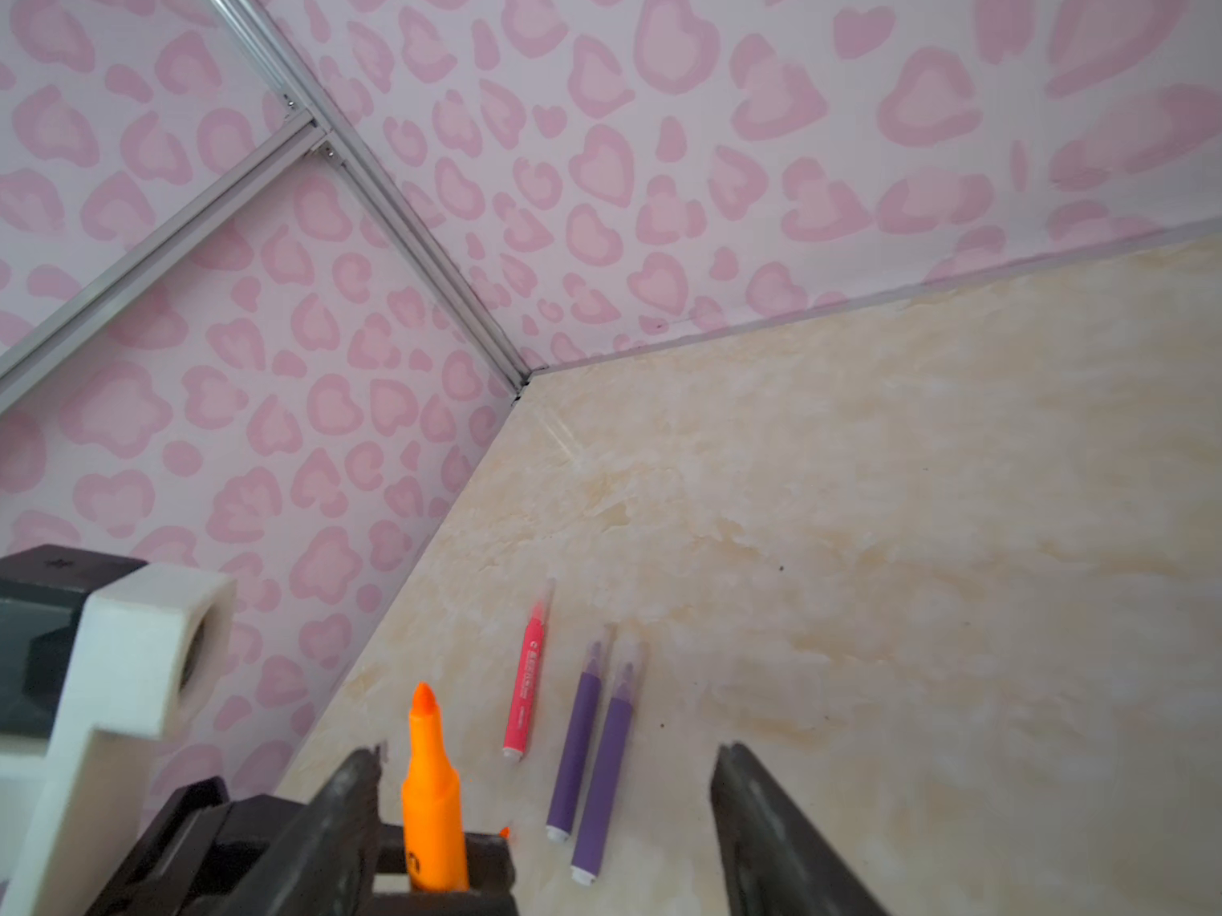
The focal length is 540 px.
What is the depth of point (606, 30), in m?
0.45
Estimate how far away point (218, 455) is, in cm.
59.2
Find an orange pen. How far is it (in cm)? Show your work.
Location: (432, 795)
Opposite edges: (401, 790), (460, 785)
Apparent size = √((460 − 401)² + (790 − 785)²) = 59 px
Physical size ≈ 1.5 cm
Distance from the camera = focal length × physical size ÷ apparent size = 540 × 1.5 ÷ 59 = 13.7 cm
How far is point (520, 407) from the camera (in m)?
0.75
